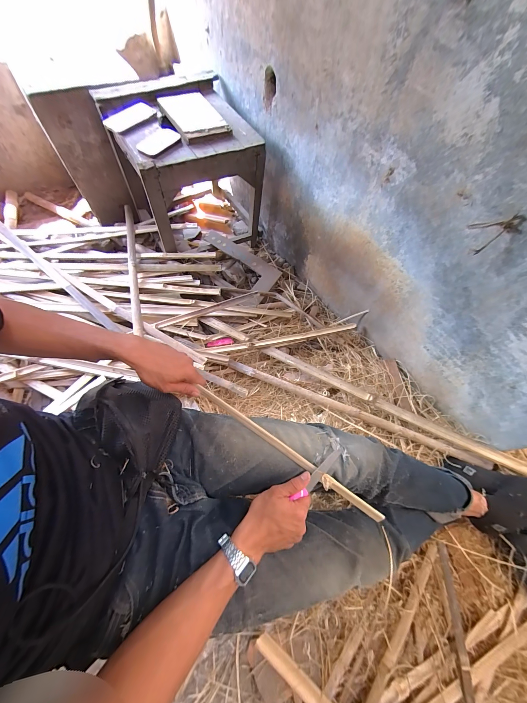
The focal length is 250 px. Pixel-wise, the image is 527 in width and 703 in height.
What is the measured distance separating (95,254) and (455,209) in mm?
1230

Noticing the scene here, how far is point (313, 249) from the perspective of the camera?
98.8 cm

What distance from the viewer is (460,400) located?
0.75 metres

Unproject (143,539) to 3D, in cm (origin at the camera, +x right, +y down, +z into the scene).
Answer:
(-17.2, 26.9, 35.7)

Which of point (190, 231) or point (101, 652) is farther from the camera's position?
point (190, 231)

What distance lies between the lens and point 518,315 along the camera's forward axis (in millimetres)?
530

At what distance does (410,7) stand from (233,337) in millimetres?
833

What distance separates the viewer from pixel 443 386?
77.5 cm

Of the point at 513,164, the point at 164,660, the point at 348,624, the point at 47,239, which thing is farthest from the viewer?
the point at 47,239

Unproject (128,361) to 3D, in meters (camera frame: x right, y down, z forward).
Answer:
(-0.218, 0.016, 0.403)

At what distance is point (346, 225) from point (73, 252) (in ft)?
3.55

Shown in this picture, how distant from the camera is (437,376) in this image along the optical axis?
778 millimetres

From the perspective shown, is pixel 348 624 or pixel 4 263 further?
pixel 4 263

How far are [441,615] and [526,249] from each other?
836 millimetres

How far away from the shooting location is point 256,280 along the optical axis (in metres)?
1.14

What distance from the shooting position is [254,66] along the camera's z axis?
0.83 metres

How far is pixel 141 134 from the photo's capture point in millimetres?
806

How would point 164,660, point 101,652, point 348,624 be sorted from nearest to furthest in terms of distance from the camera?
point 164,660 → point 101,652 → point 348,624

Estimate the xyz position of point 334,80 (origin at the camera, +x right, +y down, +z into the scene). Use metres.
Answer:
(0.176, -0.669, 0.616)

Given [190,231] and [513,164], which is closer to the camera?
[513,164]

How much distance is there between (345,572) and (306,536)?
0.276ft

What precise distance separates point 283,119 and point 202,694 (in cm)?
153.1

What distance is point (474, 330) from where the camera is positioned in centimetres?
62.1
